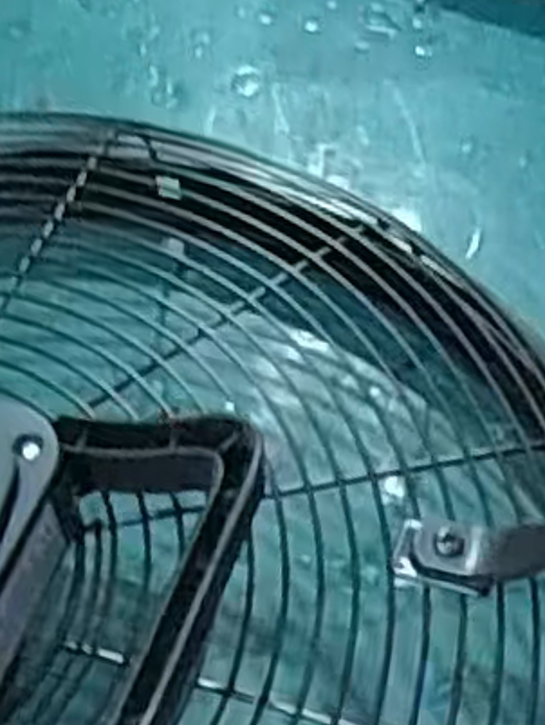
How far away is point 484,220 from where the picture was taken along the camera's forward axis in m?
0.479

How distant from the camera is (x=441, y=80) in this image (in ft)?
1.766

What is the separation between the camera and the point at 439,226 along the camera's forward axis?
47.8cm

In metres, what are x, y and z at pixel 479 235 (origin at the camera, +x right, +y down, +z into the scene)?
(0.079, -0.047, 0.475)

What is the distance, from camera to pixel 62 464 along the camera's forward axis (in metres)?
0.294

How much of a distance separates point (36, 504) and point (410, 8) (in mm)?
363

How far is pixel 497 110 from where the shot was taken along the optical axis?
0.521 metres

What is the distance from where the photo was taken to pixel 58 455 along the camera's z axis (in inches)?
11.59

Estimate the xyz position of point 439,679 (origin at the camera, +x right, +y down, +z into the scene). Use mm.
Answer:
(50, 94, 352)

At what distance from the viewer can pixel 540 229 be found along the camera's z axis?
1.556 ft

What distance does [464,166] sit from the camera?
1.629ft

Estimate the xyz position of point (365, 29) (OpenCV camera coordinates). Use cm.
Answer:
(4.2, -14.6, 56.8)

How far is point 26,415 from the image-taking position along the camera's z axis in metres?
0.297
